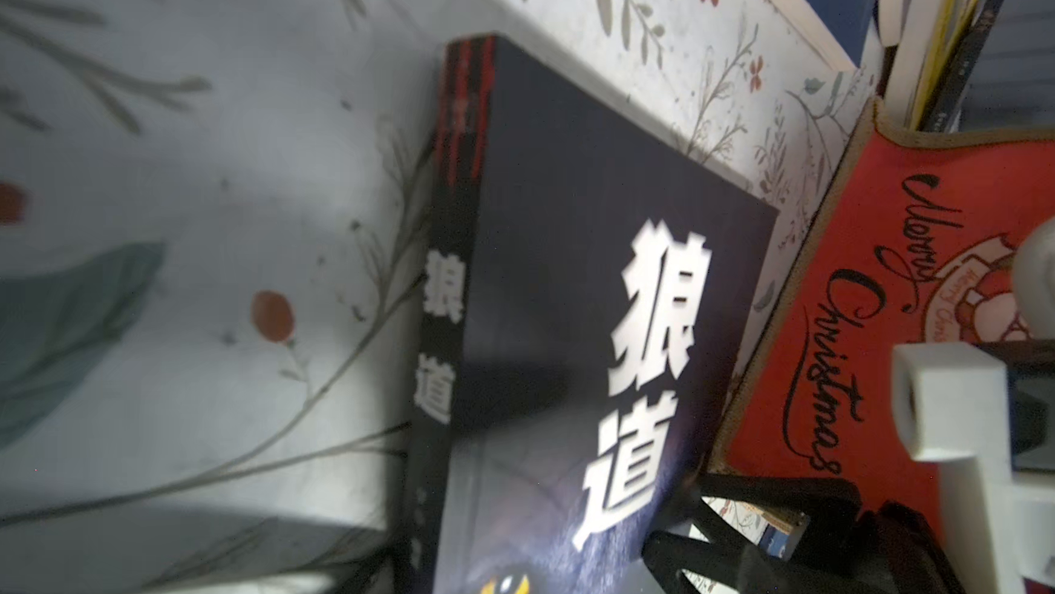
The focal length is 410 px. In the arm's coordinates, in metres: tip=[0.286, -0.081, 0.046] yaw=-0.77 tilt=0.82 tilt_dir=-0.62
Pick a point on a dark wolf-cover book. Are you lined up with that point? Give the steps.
Dark wolf-cover book: pixel (597, 252)
Spot straight below the gripper: (537, 540)
Error right in the picture ≈ 0.017 m
Error up in the picture ≈ 0.066 m
Picture right, in the arm's axes = (cos(yaw), sin(yaw)) = (cos(-0.77), sin(-0.77)) = (0.718, -0.696)
Picture up, in the arm's axes = (-sin(yaw), cos(yaw)) = (0.696, 0.718)
Move = error right · picture right + error up · picture up = 0.017 · (0.718, -0.696) + 0.066 · (0.696, 0.718) = (0.058, 0.036) m
Goal = tip + move = (0.286, -0.081) + (0.058, 0.036) = (0.344, -0.045) m
Length of the move = √(0.058² + 0.036²) = 0.068 m
Lined up (within 0.02 m)? 0.068 ≥ 0.02, so no
